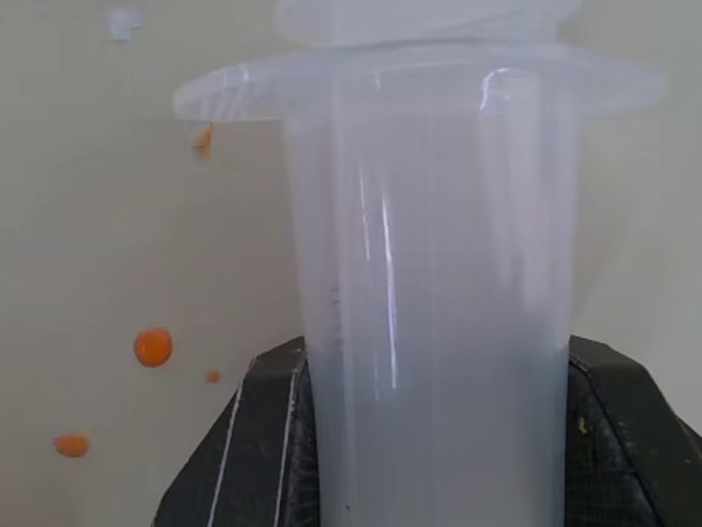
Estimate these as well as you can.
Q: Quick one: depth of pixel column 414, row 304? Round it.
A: 3 in
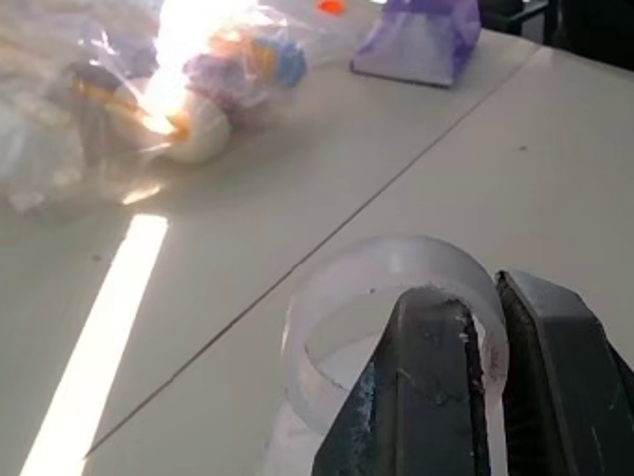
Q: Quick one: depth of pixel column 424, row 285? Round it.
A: 3 in
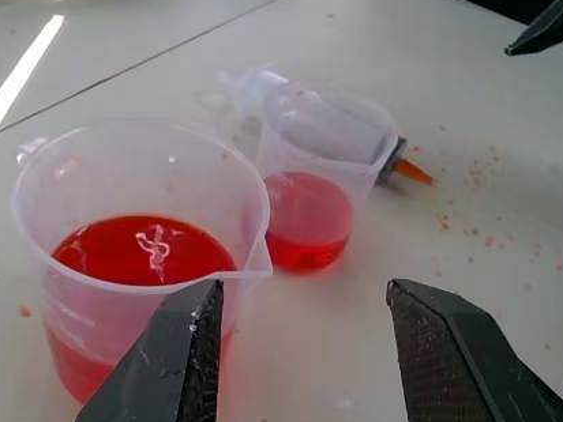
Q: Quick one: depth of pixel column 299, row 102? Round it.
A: 13 in
